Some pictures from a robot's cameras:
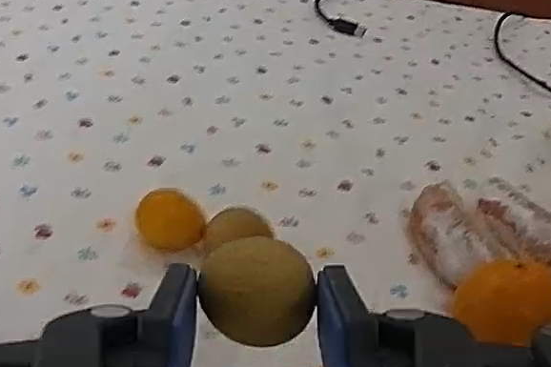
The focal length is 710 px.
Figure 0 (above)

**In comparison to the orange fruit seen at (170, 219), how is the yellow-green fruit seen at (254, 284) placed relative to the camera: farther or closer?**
Closer

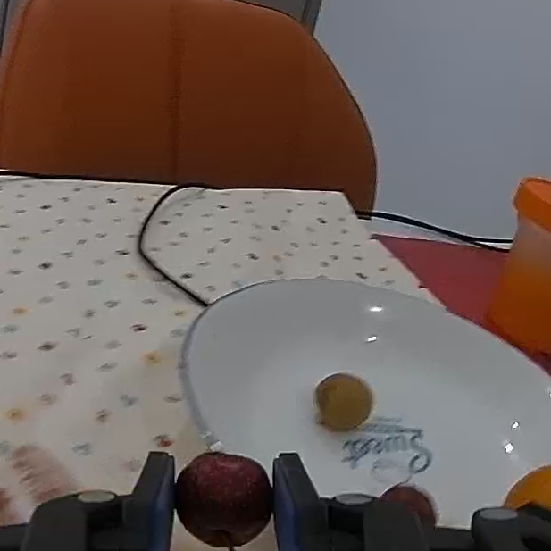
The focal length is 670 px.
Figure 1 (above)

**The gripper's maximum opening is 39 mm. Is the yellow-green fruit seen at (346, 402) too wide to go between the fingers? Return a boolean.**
False

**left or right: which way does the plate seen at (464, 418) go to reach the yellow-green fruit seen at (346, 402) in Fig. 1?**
Left

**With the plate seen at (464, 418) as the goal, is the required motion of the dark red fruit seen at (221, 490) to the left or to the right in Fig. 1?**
Right

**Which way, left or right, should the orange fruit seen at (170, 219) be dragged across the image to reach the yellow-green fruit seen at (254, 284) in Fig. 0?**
Right

